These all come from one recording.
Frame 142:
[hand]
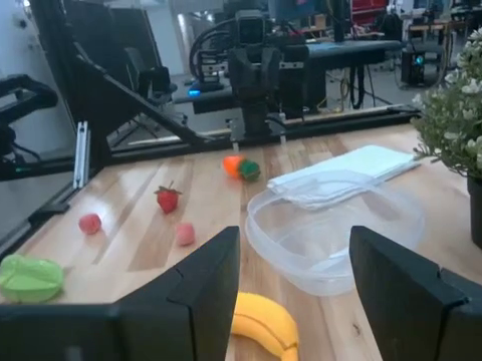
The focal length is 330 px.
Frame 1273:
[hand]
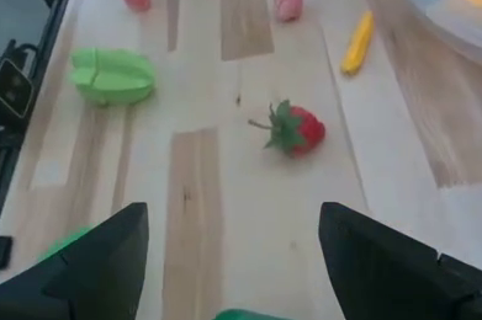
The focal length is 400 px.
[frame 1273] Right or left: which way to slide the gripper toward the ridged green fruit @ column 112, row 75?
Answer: Left.
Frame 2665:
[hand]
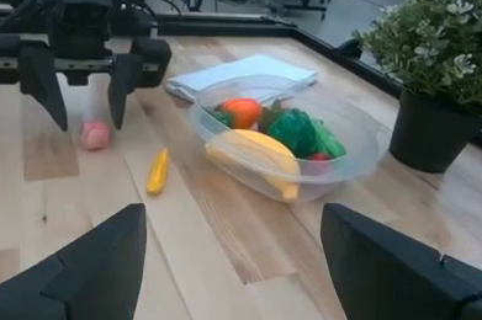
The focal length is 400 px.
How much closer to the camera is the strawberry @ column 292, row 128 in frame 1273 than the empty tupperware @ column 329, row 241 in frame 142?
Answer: 114 mm.
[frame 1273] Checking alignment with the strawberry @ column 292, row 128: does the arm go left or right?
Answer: Right.
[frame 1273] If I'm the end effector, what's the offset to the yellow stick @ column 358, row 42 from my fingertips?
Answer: 119 mm right, 25 mm up and 235 mm forward.
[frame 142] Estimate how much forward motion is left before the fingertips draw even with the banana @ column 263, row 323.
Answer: About 103 mm.
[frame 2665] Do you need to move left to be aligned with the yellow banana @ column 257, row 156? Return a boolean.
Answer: False
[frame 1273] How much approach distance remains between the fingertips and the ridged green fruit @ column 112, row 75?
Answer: About 240 mm.
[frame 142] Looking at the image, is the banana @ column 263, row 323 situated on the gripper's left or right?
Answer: Left.
